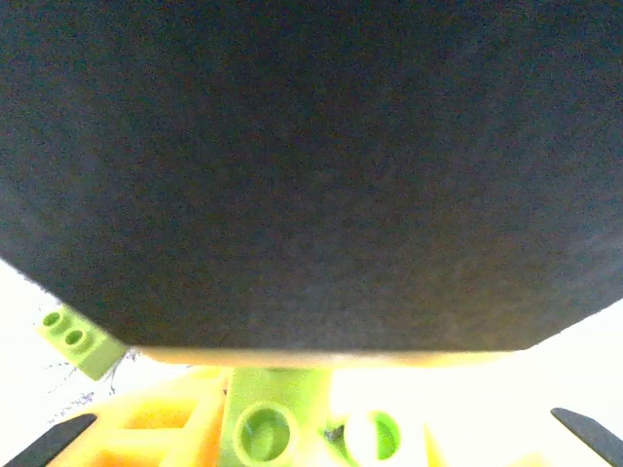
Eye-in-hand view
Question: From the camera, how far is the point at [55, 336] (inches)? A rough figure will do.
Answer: 6 in

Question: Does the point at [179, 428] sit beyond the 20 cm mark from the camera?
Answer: no

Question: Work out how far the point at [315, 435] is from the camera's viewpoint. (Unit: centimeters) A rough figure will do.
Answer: 6 cm

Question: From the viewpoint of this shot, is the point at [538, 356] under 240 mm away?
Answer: yes

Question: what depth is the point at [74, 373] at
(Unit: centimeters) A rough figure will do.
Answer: 17 cm

